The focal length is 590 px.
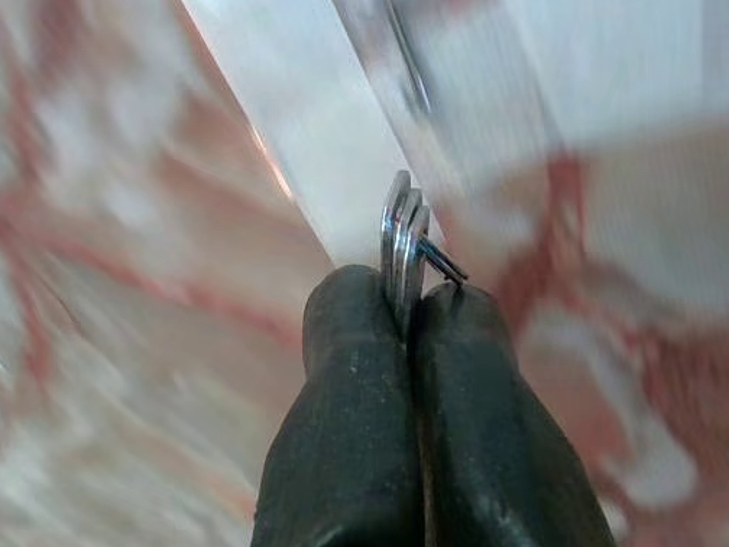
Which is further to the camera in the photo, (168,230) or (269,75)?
(168,230)

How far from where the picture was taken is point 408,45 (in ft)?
0.40

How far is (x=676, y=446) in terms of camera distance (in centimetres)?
16.0

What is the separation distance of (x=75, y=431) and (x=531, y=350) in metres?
0.23

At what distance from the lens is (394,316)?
93 millimetres

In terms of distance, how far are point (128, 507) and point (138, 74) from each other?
0.26 metres

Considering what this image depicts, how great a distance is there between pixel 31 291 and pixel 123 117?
10.6 centimetres

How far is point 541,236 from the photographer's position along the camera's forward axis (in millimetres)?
137

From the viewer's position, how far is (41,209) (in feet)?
0.65

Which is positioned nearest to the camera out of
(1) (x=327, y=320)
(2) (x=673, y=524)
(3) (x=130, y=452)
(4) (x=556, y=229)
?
(1) (x=327, y=320)

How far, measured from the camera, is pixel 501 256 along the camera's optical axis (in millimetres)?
144

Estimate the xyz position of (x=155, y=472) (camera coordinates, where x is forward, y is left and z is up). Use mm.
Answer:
(281, 101, -96)

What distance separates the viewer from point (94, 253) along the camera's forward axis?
0.20m

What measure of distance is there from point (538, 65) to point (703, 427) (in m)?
0.10

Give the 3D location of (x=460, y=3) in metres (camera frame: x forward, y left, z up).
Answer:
(0.114, -0.019, 0.053)

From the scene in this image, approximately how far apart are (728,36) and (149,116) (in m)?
0.13

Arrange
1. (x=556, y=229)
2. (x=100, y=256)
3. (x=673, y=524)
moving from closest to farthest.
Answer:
(x=556, y=229) → (x=673, y=524) → (x=100, y=256)

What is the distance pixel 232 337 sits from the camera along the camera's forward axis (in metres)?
0.20

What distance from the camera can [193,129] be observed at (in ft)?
0.51

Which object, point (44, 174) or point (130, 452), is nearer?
point (44, 174)

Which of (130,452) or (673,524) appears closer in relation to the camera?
(673,524)

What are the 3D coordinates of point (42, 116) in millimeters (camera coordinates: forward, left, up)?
(171, 95, 46)
